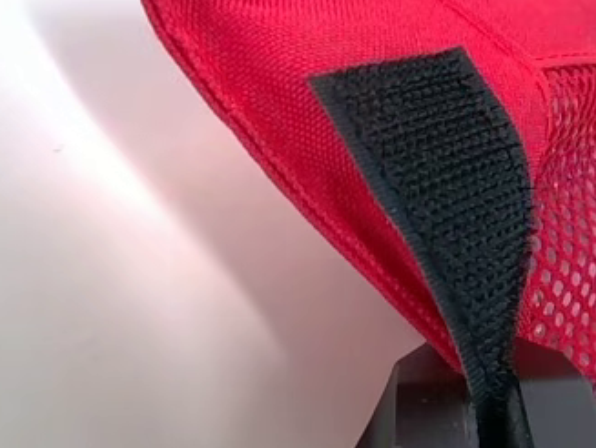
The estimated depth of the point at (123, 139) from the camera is 12.9 cm.
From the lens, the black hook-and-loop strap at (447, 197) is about 8.3 cm away.
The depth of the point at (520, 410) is 6.8 cm.
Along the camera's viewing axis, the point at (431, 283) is 7.7 cm out.
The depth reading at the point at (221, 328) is 11.4 cm.
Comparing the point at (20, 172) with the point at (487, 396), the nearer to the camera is the point at (487, 396).
